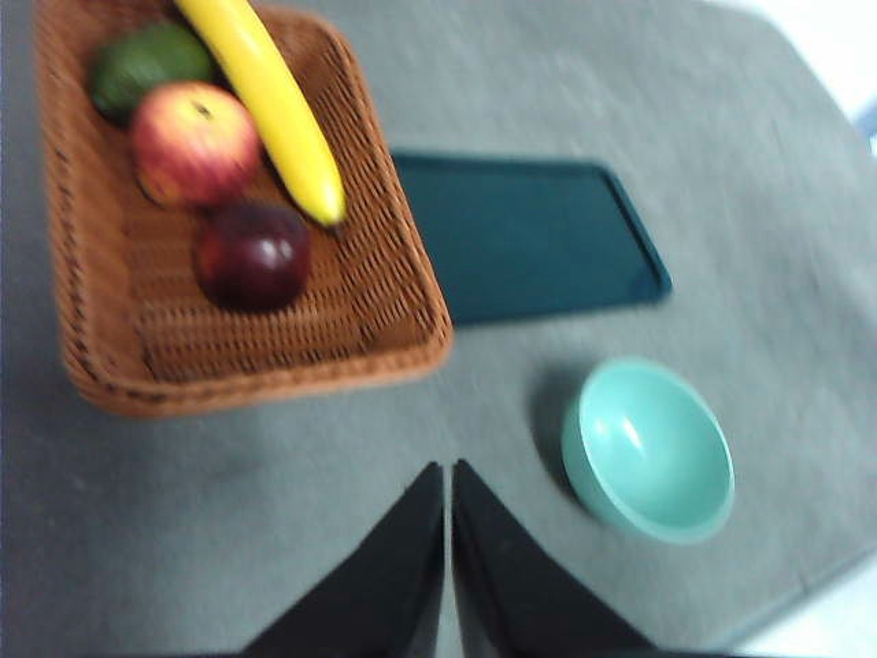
### Which way should the yellow banana slide to get closer to the centre of the photo, left or right?
right

### If the gripper slid straight sideways into the yellow banana, which side of the yellow banana, as the camera sees it, would not take the hit, right or left?
left

### If this photo were mirrored left to right, would the green fruit at 148,62 end up on the right half?
yes

